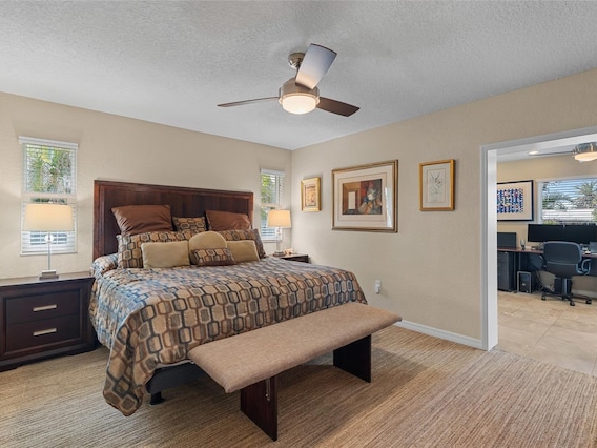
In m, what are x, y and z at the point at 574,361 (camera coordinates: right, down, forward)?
(2.55, 1.27, 2.78)

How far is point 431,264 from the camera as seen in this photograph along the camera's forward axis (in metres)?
3.51

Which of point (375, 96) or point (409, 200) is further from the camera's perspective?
point (409, 200)

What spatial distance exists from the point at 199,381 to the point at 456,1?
3165 millimetres

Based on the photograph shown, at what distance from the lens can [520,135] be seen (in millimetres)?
2844

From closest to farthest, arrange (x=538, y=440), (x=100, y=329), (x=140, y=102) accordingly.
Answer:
1. (x=538, y=440)
2. (x=100, y=329)
3. (x=140, y=102)

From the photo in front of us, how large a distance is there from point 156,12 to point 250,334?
2097 millimetres

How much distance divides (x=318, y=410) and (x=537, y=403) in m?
1.57

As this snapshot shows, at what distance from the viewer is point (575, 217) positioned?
16.9ft

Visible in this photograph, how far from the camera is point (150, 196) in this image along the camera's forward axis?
397 cm

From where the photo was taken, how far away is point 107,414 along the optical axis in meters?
2.16

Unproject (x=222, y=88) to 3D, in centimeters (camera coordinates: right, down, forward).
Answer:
(-70, -125, 296)

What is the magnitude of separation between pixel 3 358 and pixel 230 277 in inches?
79.7

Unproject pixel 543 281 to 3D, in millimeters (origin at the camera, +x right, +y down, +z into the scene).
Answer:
(4431, 1036, 5456)

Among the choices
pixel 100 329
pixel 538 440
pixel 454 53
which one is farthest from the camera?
pixel 100 329

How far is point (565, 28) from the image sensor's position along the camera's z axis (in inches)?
75.7

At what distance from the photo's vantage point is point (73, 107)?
3.53 metres

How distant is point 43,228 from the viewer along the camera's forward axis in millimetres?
2973

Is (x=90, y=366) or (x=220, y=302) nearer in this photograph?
(x=220, y=302)

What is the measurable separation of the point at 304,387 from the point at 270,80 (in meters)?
2.58

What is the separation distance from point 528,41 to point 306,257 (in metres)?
3.70

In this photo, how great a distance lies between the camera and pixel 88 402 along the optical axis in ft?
7.60

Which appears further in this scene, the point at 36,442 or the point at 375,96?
the point at 375,96
